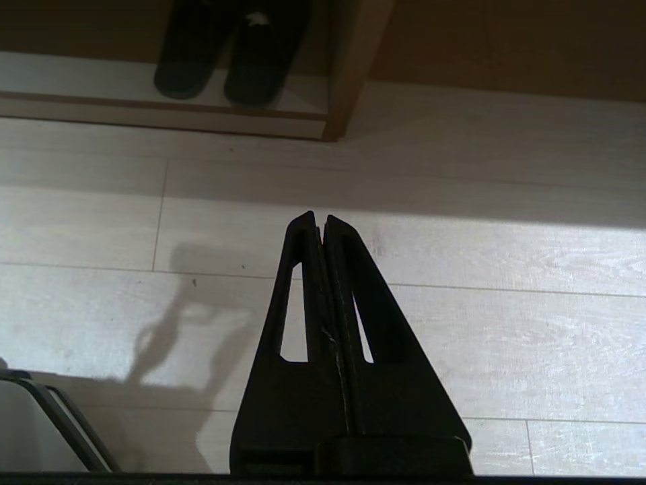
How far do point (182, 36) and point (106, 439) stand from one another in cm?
61.6

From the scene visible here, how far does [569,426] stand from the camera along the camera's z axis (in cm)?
68.4

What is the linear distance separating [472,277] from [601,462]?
32.3 centimetres

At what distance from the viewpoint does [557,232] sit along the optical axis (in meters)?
0.786

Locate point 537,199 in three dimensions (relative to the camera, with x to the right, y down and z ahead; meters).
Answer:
(0.375, -0.077, 0.801)

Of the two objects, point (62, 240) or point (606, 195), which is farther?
point (606, 195)

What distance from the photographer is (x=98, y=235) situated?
0.651 m

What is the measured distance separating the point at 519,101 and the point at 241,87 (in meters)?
0.534

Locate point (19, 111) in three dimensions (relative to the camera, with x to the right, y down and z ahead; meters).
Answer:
(-0.499, -0.215, 0.667)

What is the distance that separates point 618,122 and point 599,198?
0.177 metres

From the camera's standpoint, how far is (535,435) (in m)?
0.670

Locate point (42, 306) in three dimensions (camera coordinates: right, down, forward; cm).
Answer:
(-41.5, 9.4, 60.4)

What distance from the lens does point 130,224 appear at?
0.665 m

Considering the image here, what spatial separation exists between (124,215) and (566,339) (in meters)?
0.736

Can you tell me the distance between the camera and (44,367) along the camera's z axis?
22.80 inches

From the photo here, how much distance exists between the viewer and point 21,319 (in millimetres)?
593

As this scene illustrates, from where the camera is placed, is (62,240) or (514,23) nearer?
(62,240)

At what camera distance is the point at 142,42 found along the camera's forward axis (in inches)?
26.79

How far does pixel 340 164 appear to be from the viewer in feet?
2.492

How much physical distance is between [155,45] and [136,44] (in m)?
0.030
